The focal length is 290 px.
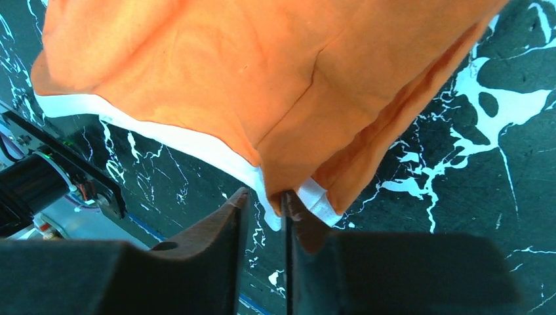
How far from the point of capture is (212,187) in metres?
0.220

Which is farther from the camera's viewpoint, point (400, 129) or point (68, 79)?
point (68, 79)

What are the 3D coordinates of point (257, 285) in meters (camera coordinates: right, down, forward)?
(-0.022, 0.128, 0.291)

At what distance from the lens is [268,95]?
4.76 inches

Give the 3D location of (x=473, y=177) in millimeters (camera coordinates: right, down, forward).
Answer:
(80, 7, 116)

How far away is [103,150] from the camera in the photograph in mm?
284

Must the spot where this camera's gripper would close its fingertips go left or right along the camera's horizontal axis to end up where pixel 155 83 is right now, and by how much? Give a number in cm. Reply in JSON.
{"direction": "left", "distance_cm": 5.5}

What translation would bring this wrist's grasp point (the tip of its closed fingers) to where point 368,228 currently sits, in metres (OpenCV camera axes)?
(0.059, 0.022, 0.014)

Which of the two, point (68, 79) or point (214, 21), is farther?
point (68, 79)

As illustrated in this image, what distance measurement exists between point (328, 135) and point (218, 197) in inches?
5.31

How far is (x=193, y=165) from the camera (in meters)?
0.217

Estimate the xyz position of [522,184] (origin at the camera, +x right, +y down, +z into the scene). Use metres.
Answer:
(0.093, 0.009, 0.108)

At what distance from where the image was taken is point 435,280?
0.102 ft

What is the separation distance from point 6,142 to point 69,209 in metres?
0.169

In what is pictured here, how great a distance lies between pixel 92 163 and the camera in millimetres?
321

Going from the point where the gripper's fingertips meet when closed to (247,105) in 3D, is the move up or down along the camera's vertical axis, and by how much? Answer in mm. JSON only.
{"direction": "up", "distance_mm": 42}

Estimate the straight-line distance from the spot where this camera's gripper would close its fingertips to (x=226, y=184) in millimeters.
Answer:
66

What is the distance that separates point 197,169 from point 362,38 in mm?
162

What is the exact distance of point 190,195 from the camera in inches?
9.71

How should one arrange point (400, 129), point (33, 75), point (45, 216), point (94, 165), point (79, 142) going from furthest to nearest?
point (45, 216) > point (94, 165) > point (79, 142) > point (33, 75) > point (400, 129)

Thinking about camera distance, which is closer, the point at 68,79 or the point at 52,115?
the point at 68,79

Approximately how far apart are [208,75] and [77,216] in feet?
1.762

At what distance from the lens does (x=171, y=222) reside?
11.96 inches

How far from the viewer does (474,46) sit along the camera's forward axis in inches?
3.58

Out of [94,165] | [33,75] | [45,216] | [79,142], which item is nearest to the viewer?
[33,75]

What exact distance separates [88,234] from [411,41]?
2.186 feet

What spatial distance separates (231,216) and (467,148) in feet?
0.309
